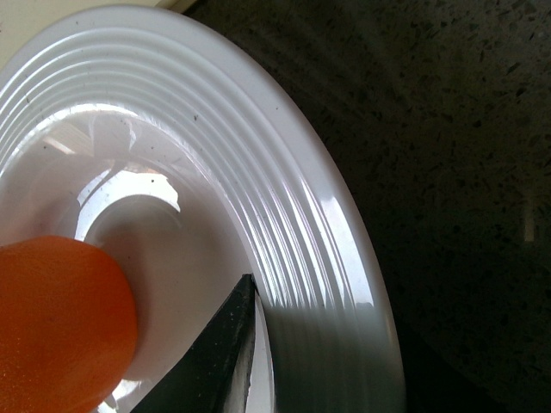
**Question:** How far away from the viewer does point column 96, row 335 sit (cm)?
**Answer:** approximately 11.7 cm

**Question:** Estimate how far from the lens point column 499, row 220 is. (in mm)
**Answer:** approximately 90 mm

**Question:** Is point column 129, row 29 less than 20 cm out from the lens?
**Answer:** yes

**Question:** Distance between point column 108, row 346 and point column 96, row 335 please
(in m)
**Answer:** approximately 0.006 m

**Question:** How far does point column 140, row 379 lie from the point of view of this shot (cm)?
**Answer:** approximately 13.6 cm

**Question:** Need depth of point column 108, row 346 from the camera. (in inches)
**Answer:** approximately 4.7 in

